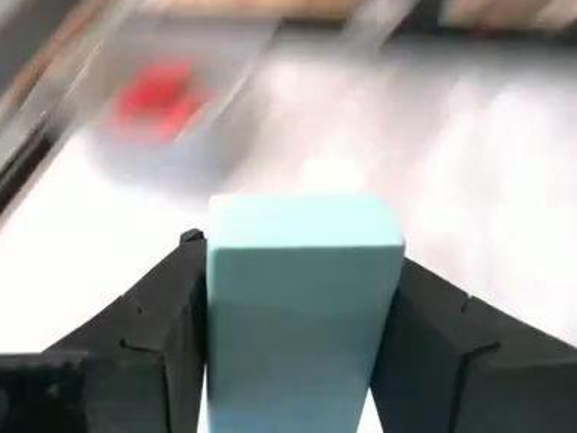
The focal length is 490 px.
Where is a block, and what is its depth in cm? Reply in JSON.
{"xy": [304, 256], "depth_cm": 7.6}
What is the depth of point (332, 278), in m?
0.08
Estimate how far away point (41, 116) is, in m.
0.53
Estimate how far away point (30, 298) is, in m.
0.41
